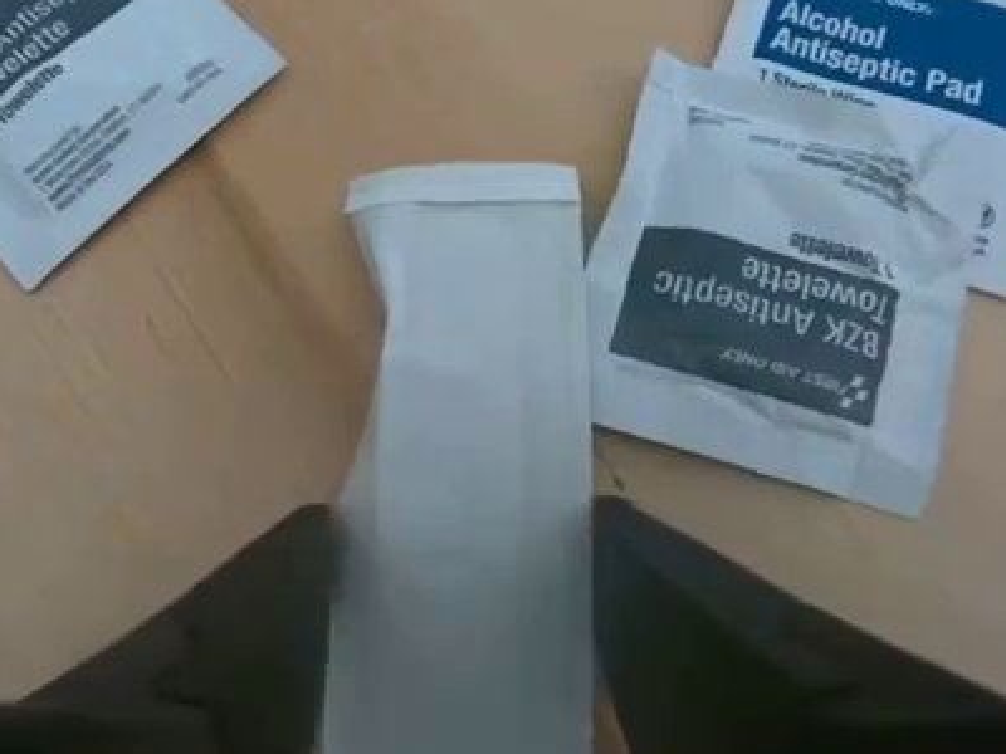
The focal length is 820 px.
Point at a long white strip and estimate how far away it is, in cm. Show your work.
Location: (458, 659)
Edges: (343, 496), (589, 496)
Size in pixels = 589 - 343 = 246 px
Real size: about 3.2 cm
Depth = focal length * real size / size in pixels = 820 * 3.2 / 246 = 10.7 cm
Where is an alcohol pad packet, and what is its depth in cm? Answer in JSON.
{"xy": [873, 26], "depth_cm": 11.9}
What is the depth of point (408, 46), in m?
0.124
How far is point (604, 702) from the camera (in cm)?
10.4
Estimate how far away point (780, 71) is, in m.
0.119
